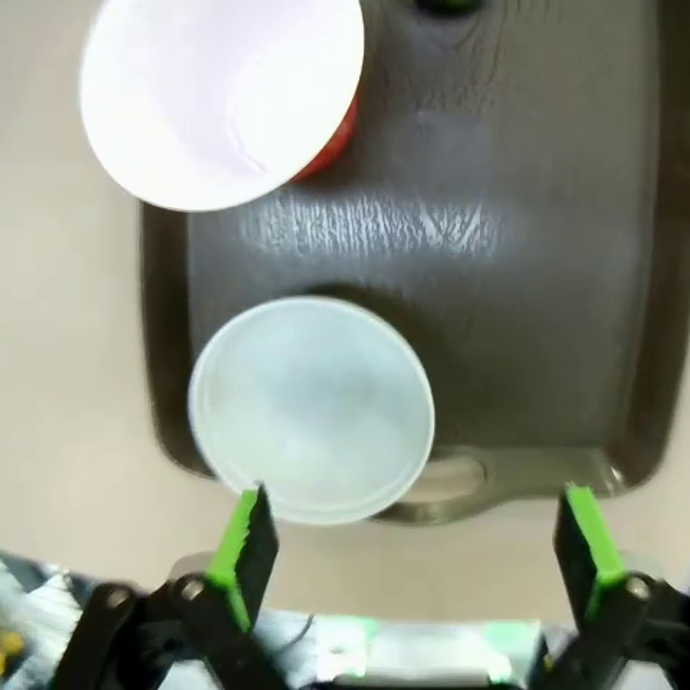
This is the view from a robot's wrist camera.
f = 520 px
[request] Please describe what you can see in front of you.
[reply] A dark rectangular tray with a handle opening lies on a light beige surface. A cup with a white inside and a red outside is at the upper left, and a pale round item sits over the tray's lower left corner. Two black gripper fingers with bright green tips reach in from the bottom of the view.
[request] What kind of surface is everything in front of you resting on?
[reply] A plain beige surface
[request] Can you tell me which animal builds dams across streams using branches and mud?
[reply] The beaver
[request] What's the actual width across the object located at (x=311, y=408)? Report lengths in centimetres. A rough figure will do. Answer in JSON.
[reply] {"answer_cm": 12}
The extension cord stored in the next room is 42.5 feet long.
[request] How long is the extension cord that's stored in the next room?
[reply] The extension cord is 42.5 feet long.
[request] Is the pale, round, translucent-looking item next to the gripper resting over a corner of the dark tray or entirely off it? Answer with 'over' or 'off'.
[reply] Over
